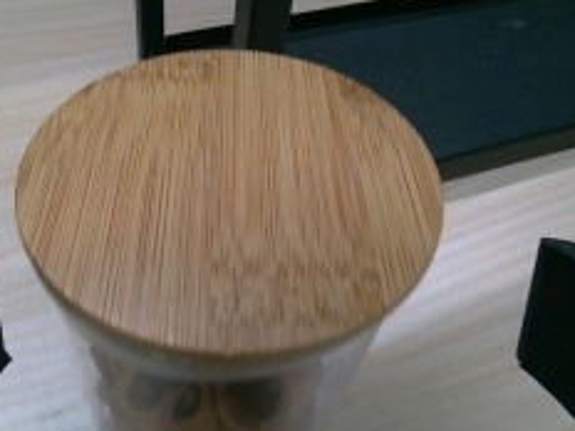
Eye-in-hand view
Does the camera see the spot at [385, 105] from a shorter distance than the black two-tier metal shelf rack at [491, 68]? Write 1 for yes and 0 for no.
1
Is the spot at [75, 149] further back in the scene than the spot at [573, 63]? Write 1 for yes and 0 for no.
0
What's the distance from my viewpoint to the spot at [499, 127]? A rough figure will do.
~22 centimetres
